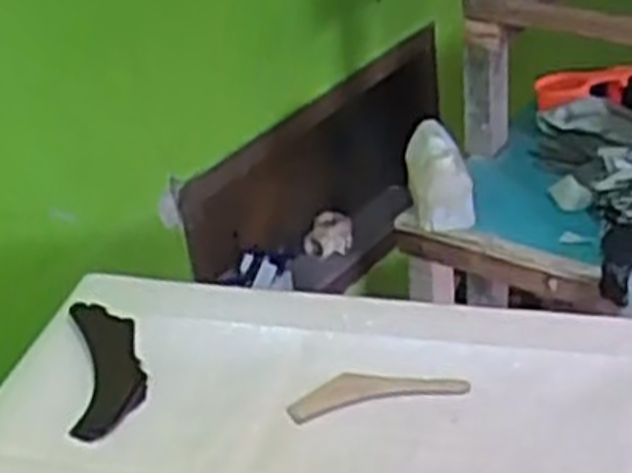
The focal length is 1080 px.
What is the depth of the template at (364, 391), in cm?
93.4
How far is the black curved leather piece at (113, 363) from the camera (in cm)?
98.6
